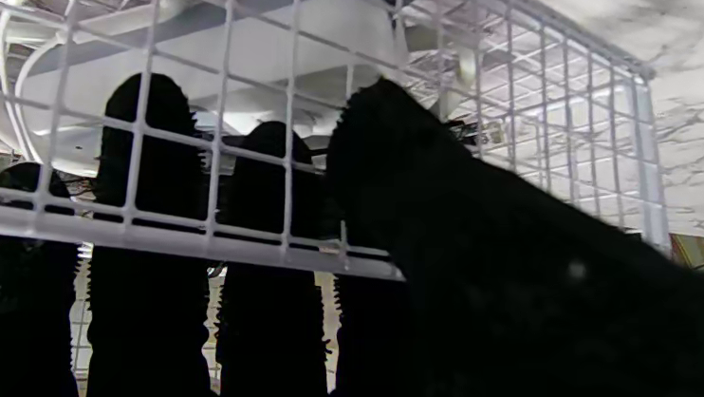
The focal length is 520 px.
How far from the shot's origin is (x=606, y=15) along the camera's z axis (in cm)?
19.9

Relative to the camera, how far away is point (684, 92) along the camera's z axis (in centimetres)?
27.2

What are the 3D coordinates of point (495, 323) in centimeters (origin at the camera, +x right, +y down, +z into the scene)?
(1.5, 1.4, 6.2)

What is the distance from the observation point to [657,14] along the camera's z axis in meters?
0.20

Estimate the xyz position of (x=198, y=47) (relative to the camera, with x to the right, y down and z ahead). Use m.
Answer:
(-0.043, -0.042, 0.138)

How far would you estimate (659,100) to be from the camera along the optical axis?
0.28m

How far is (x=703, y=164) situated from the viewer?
15.46 inches

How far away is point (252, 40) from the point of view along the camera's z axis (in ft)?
0.46

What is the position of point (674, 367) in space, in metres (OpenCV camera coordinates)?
(0.030, 0.016, 0.056)

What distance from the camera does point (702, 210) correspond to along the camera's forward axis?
0.54 meters

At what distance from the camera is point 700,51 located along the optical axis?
0.23 m

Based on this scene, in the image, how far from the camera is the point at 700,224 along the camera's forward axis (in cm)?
61.9
